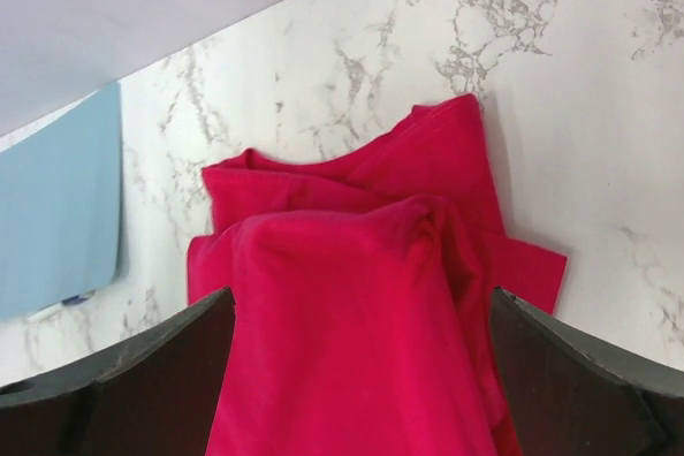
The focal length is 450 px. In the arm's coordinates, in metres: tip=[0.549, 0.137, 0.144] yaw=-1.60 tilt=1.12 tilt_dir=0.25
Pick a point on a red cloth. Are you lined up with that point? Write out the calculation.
Red cloth: pixel (362, 260)
Where the gripper would land, going straight down: (453, 308)
Error right in the picture ~ -0.047 m
Error up in the picture ~ 0.027 m
Picture right, in the arm's axes = (cos(yaw), sin(yaw)) = (cos(-1.60), sin(-1.60)) = (-0.029, -1.000)
Picture up, in the arm's axes = (-sin(yaw), cos(yaw)) = (1.000, -0.029)
Move = error right * picture right + error up * picture up = -0.047 * (-0.029, -1.000) + 0.027 * (1.000, -0.029) = (0.028, 0.046) m
Goal = tip + move = (0.549, 0.137) + (0.028, 0.046) = (0.577, 0.183) m
Length of the move = sqrt(0.028**2 + 0.046**2) = 0.054 m
Lined up (within 0.02 m)? 0.054 >= 0.02, so no
